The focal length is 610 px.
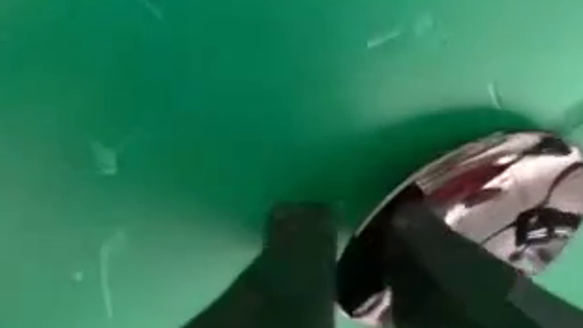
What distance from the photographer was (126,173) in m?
0.094

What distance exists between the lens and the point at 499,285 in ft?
0.240

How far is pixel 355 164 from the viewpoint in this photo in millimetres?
104

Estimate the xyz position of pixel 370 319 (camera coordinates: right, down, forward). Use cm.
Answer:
(1.3, 2.5, 10.2)

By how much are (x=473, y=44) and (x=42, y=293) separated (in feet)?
0.269

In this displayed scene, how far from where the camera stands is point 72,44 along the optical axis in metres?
0.082

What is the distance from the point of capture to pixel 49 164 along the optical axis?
9.0 centimetres

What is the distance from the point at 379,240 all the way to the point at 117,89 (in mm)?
47

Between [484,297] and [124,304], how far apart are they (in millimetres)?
64

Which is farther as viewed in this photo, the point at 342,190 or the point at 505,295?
the point at 342,190

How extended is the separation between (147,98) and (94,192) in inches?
0.70

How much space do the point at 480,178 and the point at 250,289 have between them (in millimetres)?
43

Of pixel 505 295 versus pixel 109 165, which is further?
pixel 109 165

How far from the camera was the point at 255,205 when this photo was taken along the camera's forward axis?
10.3 cm

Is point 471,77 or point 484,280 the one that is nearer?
point 484,280

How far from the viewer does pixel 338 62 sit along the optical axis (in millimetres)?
94

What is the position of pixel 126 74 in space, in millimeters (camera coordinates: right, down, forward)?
(-23, -13, 86)

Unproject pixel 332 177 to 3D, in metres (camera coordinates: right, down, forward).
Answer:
(0.007, 0.002, 0.104)

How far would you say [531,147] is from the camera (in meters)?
0.095

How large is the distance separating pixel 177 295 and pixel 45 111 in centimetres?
4.1

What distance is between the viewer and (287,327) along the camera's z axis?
0.065 meters
